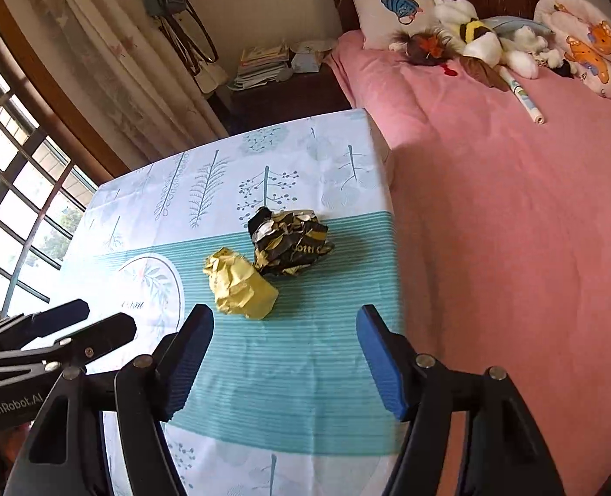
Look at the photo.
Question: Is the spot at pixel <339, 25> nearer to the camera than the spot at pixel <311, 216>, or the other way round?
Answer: the spot at pixel <311, 216>

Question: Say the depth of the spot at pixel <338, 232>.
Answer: 276mm

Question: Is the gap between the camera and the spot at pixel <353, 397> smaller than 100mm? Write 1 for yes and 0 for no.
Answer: 0

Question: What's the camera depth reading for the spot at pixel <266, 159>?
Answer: 372mm

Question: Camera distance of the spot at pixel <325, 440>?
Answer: 179mm

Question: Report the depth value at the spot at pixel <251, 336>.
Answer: 243mm

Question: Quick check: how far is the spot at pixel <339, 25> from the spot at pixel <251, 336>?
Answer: 1371mm

